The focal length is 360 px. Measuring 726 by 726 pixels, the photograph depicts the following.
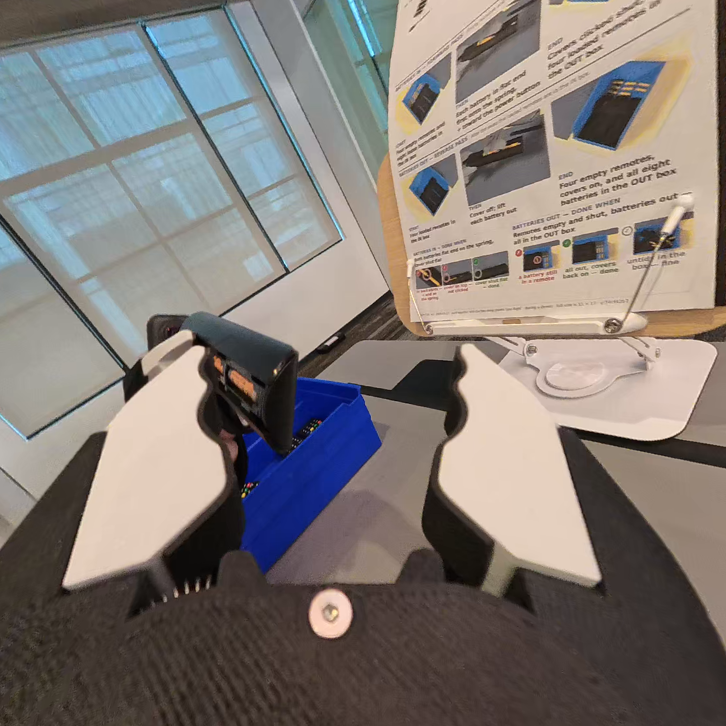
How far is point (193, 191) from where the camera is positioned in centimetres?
276.4

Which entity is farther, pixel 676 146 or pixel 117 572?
pixel 676 146

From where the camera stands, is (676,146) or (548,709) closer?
(548,709)

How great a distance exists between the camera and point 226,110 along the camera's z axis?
2.890 meters

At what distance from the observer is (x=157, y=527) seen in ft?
0.206

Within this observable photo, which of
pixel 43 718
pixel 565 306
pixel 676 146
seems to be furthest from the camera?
pixel 565 306

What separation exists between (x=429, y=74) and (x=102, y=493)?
47.6 cm

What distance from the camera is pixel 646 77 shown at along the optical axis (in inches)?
10.17

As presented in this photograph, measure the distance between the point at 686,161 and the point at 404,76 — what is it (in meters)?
0.305

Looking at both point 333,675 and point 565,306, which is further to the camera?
point 565,306

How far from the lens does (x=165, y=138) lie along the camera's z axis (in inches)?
103.51

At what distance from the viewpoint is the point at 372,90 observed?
376.6 centimetres

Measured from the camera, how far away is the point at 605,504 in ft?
0.241

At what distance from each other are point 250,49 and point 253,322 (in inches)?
88.49

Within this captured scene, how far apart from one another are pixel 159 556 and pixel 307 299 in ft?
11.010

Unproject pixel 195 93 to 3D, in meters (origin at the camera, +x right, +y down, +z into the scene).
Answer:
(-1.337, -2.128, 2.741)

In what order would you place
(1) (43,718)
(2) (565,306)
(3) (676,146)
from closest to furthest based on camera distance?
(1) (43,718), (3) (676,146), (2) (565,306)

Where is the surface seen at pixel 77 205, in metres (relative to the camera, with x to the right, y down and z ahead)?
(-1.958, -1.078, 2.317)

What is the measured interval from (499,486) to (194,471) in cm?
6.2

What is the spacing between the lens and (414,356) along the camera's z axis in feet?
2.390

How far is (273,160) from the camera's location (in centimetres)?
315.3

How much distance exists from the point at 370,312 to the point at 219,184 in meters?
1.793

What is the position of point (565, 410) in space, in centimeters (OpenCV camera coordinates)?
(22.7, 5.3, 43.4)
